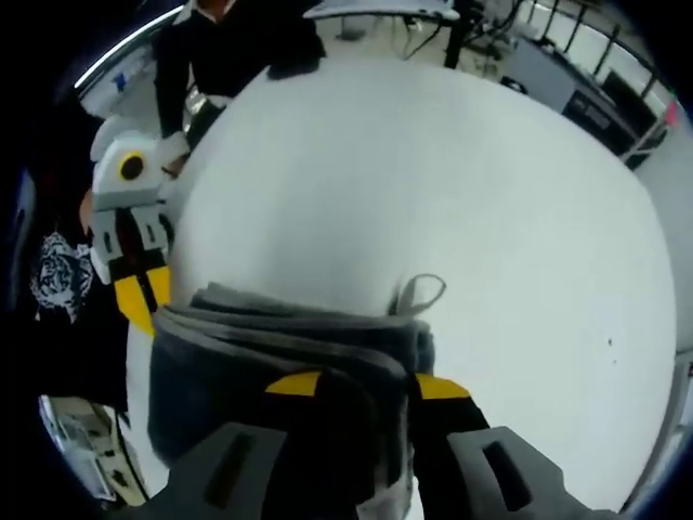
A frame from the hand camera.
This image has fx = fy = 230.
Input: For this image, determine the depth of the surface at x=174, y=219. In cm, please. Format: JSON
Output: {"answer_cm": 20.3}
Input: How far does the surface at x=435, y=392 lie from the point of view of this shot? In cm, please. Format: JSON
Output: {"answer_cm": 8.4}
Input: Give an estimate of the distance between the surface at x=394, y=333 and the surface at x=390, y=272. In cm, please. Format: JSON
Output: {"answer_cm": 6.3}
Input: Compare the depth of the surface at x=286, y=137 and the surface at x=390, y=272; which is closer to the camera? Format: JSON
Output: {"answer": "surface at x=390, y=272"}
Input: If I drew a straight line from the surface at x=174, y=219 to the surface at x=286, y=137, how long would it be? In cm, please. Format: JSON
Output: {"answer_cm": 16.9}
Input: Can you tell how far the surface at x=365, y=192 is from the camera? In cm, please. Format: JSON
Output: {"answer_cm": 20.4}
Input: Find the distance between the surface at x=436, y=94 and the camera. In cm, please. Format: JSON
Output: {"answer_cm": 25.9}
